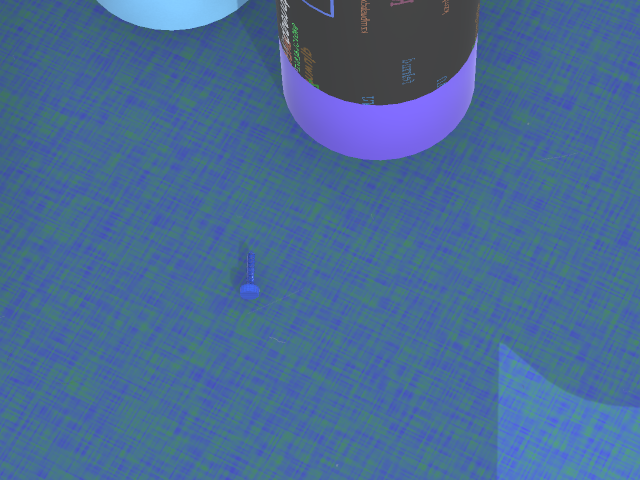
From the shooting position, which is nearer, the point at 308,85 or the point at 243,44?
the point at 308,85

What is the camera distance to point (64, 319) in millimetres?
801

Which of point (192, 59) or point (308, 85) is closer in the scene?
point (308, 85)

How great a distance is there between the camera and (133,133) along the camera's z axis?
2.751 feet

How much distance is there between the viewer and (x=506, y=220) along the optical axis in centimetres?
81.6

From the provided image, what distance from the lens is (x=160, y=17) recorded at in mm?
847

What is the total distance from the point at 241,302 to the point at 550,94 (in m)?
0.149

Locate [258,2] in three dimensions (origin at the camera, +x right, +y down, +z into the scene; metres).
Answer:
(-0.025, -0.096, 0.866)

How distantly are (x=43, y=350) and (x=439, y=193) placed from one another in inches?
6.35

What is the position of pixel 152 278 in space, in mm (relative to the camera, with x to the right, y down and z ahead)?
(-63, 14, 808)

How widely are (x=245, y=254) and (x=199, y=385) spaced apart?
5.6 cm

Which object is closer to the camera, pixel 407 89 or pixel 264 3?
pixel 407 89

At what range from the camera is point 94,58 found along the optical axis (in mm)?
856

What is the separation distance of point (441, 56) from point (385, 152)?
0.194ft

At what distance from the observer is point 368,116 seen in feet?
2.631

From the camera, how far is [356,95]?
79.0 centimetres

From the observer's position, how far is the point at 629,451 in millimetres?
769

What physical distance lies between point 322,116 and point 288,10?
57 millimetres

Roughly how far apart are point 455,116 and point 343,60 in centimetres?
7.3

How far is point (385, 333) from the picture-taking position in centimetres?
79.4

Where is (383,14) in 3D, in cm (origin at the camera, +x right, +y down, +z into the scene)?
(2.2, -7.8, 74.3)
